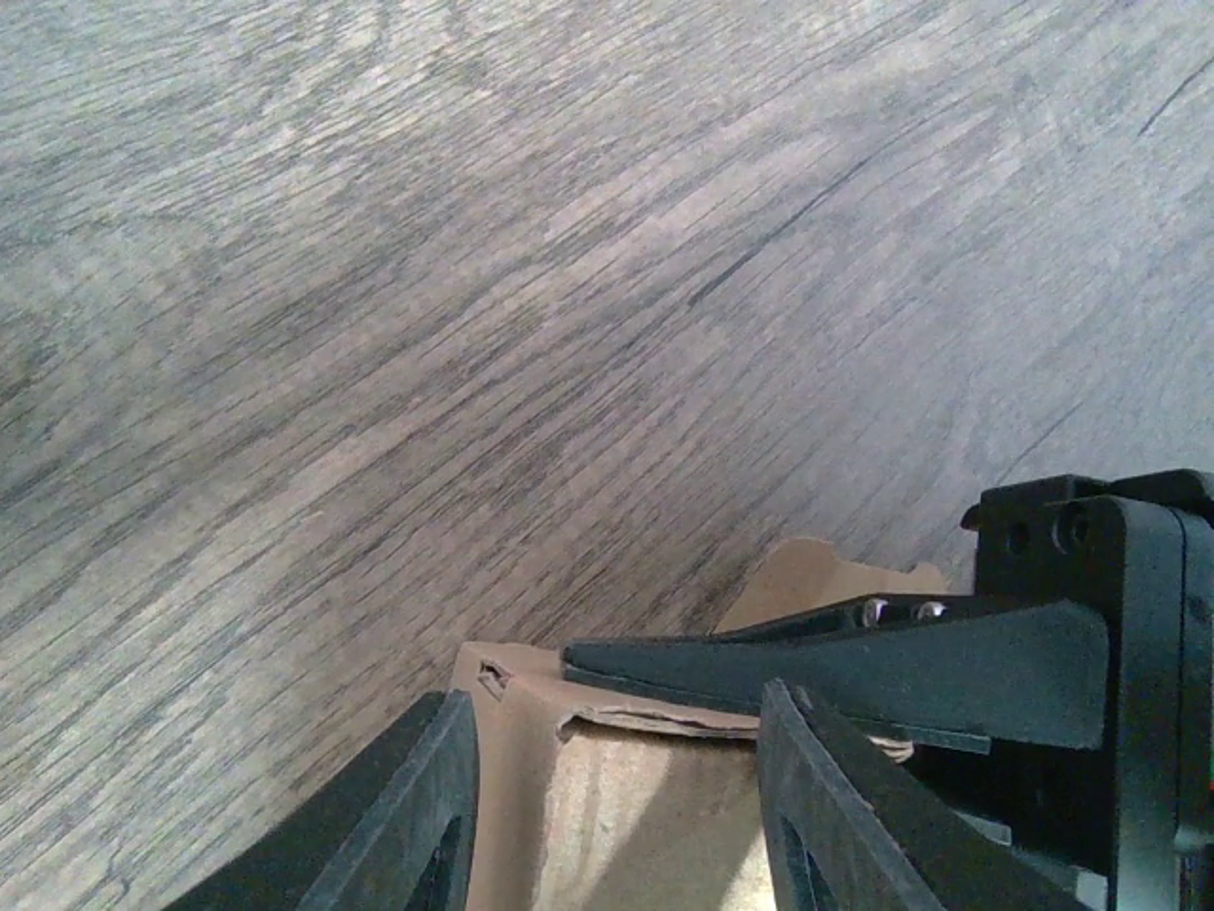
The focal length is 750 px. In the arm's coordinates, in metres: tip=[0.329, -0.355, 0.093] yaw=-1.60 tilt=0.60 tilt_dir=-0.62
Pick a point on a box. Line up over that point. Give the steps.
Box: pixel (617, 798)
Spot straight below the gripper: (605, 721)
Gap right in the picture ≈ 0.002 m
Gap up in the picture ≈ -0.011 m
Picture right, in the arm's axes = (cos(yaw), sin(yaw)) = (cos(-1.60), sin(-1.60)) = (-0.029, -1.000)
Picture up, in the arm's axes = (-sin(yaw), cos(yaw)) = (1.000, -0.029)
Move = gap right × picture right + gap up × picture up = 0.002 × (-0.029, -1.000) + (-0.011) × (1.000, -0.029) = (-0.011, -0.002) m
Target = tip + move = (0.329, -0.355) + (-0.011, -0.002) = (0.318, -0.357) m
Distance to move = √((-0.011)² + (-0.002)²) = 0.011 m
Lined up before moving (within 0.02 m)? 0.011 < 0.02, so yes
